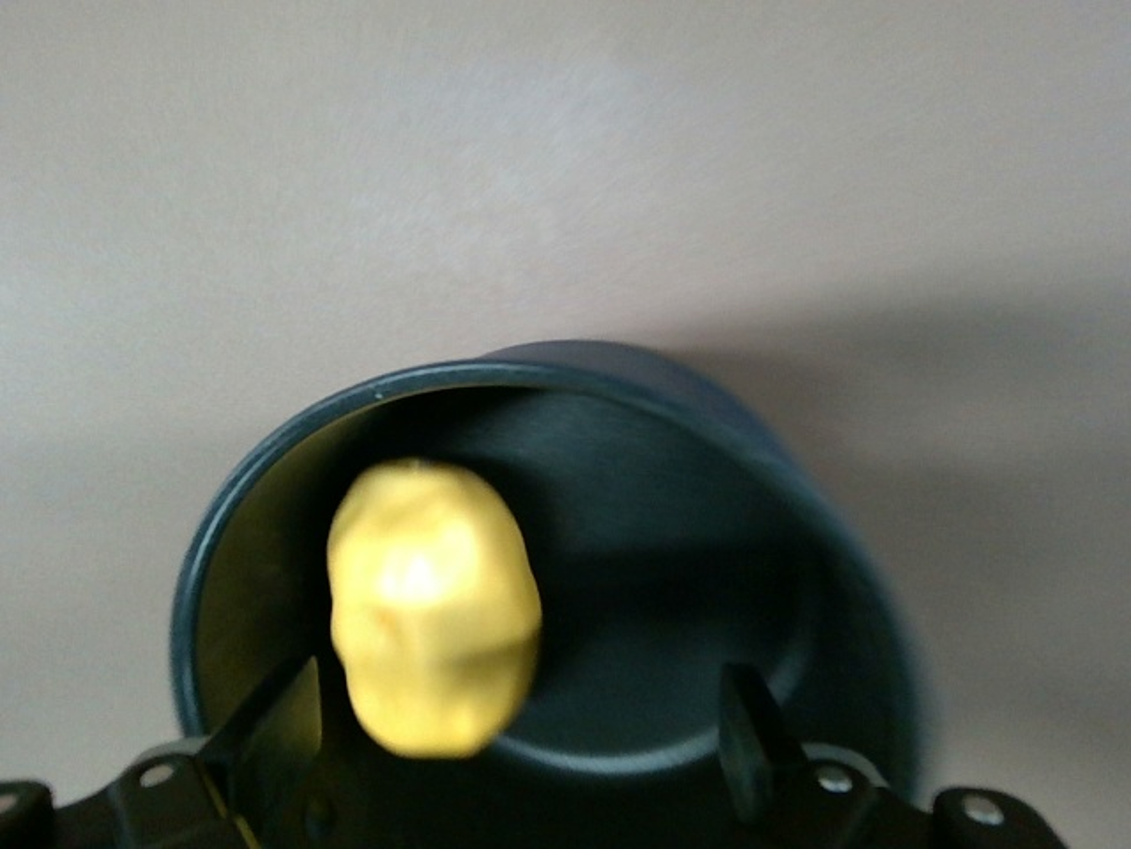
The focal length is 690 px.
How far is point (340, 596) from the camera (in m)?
0.179
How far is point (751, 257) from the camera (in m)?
0.202
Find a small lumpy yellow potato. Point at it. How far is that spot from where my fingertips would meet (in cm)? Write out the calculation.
Where the fingertips would meet: pixel (524, 676), depth ≈ 16.4 cm
Small lumpy yellow potato: pixel (437, 609), depth ≈ 17.3 cm
Ahead = object depth - fingertip depth = 17.3 - 16.4 = 0.9 cm
Right of the fingertips ≈ -2.3 cm
Down from the fingertips ≈ -1.4 cm
Distance = √(ahead² + right² + down²) = √(0.9² + (-2.3)² + (-1.4)²) = 2.8 cm
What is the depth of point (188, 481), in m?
0.254
